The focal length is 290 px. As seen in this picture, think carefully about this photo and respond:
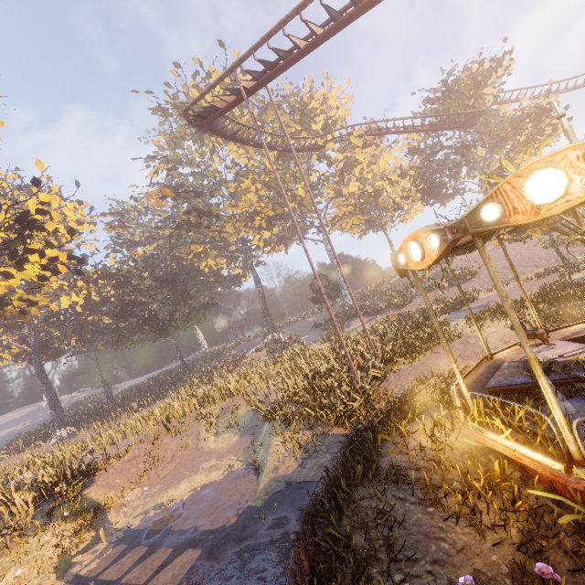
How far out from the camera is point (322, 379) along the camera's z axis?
1427cm

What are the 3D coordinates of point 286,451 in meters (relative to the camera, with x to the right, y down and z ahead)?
(-0.22, 5.84, 10.77)

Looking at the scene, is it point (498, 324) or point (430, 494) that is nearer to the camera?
point (430, 494)

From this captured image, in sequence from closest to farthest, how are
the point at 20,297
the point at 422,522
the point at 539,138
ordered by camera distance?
the point at 422,522, the point at 20,297, the point at 539,138

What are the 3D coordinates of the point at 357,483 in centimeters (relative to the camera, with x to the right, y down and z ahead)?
(145, 426, 650)

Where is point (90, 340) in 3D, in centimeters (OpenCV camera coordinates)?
(-2994, 710, 4325)

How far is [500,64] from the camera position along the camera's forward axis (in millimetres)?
31016

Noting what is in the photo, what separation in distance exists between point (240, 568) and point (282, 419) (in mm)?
5572

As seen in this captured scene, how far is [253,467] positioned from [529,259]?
1006 inches

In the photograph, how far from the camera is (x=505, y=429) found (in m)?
5.20

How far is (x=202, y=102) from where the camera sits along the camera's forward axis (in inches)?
1615

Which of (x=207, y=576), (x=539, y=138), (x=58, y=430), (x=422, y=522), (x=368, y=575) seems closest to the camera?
(x=368, y=575)

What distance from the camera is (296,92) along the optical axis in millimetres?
36969

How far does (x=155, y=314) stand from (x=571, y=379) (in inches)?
1564

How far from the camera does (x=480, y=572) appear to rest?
4.04 m

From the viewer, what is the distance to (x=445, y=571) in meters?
4.21

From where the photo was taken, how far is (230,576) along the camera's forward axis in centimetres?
675

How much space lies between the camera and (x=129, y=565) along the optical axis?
340 inches

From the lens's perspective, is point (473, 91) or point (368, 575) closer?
point (368, 575)

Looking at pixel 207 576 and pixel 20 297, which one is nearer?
pixel 207 576

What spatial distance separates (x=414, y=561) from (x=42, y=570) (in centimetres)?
1225

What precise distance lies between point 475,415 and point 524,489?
4.09ft

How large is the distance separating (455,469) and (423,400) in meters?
4.29
